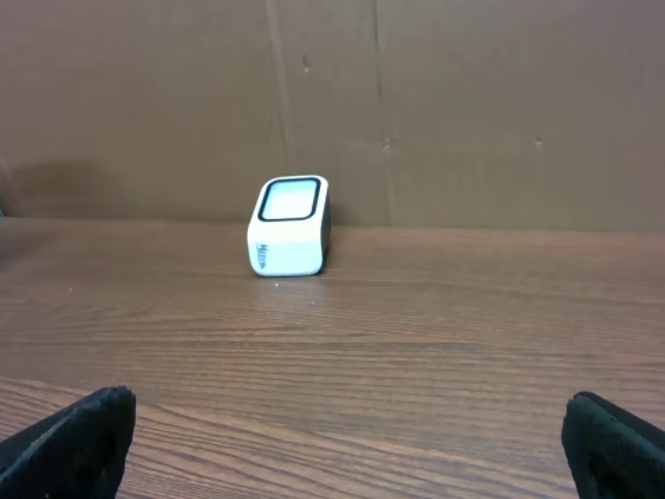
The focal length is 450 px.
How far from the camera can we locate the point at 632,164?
0.513m

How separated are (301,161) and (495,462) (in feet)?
1.590

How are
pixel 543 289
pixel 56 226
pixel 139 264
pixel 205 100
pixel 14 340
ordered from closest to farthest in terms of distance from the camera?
pixel 543 289 < pixel 14 340 < pixel 139 264 < pixel 205 100 < pixel 56 226

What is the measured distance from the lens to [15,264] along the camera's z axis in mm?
684

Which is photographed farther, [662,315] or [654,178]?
[654,178]

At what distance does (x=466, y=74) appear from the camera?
0.532 m

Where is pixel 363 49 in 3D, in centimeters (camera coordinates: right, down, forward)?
(4.0, -25.2, 56.2)

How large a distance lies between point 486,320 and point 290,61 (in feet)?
1.374

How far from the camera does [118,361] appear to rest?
17.07 inches

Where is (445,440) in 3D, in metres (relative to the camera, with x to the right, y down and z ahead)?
(0.078, 0.131, 0.305)

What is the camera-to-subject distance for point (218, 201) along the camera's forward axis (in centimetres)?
74.7

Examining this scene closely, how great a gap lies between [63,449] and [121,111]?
77.4cm

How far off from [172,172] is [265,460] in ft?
1.863

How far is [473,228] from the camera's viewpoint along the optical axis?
0.611 meters

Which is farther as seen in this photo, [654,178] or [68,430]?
[654,178]

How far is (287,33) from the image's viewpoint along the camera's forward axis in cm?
58.7

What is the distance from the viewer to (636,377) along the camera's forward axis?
330mm

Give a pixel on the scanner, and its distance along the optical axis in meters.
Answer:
(291, 226), 0.527 meters
